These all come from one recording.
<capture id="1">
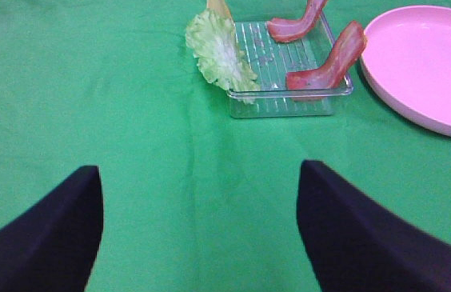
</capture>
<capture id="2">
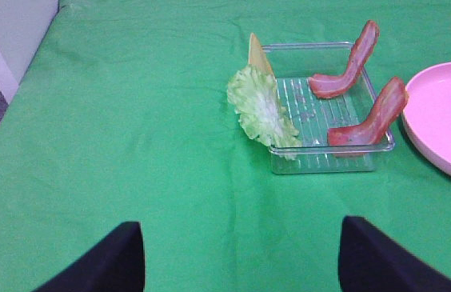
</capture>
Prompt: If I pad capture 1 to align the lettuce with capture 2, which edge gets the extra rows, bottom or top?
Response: top

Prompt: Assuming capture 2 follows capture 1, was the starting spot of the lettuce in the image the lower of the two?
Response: no

